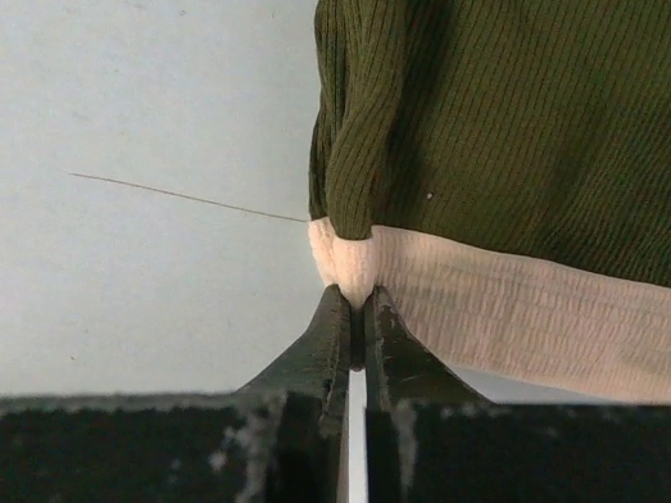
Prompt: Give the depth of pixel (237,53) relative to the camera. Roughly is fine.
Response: I'd estimate 13 cm.

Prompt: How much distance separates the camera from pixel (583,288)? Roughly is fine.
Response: Around 14 cm.

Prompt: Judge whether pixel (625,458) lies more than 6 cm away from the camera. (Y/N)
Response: N

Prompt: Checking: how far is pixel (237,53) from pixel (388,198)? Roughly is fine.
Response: About 5 cm, straight-line.

